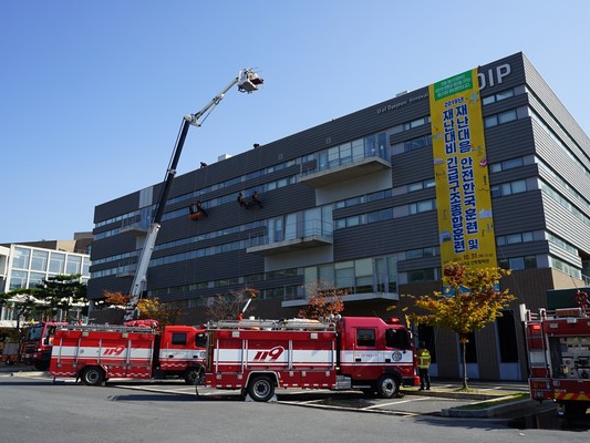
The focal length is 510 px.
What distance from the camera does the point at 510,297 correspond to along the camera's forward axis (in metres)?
20.0

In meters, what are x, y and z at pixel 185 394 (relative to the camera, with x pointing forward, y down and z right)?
(18.58, 6.29, -3.98)

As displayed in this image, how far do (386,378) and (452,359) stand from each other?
34.0ft

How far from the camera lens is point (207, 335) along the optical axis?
58.0 ft

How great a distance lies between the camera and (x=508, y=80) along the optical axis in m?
26.9

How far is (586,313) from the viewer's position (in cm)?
1290

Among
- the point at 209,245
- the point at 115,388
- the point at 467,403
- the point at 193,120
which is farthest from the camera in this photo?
the point at 209,245

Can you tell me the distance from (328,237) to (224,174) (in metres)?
13.2

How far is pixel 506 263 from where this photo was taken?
2541 centimetres

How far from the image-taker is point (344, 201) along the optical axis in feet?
108

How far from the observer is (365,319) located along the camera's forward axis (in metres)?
18.4

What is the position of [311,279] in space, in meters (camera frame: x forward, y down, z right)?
(33.74, 3.85, 1.10)

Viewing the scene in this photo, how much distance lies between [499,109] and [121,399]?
74.7ft

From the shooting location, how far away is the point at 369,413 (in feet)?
45.8

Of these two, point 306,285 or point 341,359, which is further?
point 306,285

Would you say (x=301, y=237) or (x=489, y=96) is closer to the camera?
(x=489, y=96)

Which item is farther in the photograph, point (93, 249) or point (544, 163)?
point (93, 249)

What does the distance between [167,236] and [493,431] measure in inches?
1517

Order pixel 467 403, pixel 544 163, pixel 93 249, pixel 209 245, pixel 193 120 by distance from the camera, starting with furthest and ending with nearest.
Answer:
pixel 93 249 > pixel 209 245 > pixel 193 120 > pixel 544 163 > pixel 467 403

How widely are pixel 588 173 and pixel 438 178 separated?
14.2m

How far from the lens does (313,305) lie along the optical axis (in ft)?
93.8

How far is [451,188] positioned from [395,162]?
4.38 m

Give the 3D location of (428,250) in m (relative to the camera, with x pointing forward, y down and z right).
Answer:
(28.27, 1.63, 7.46)
